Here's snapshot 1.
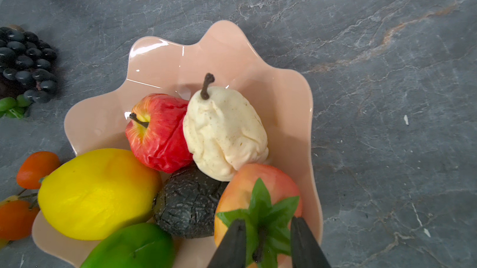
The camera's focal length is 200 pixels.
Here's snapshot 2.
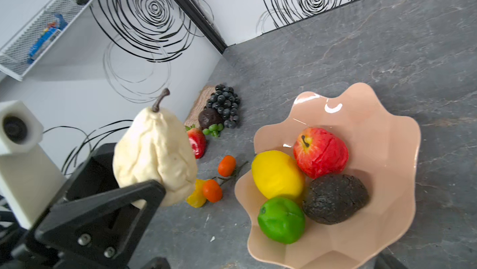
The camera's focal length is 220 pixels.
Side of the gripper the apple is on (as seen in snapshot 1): left
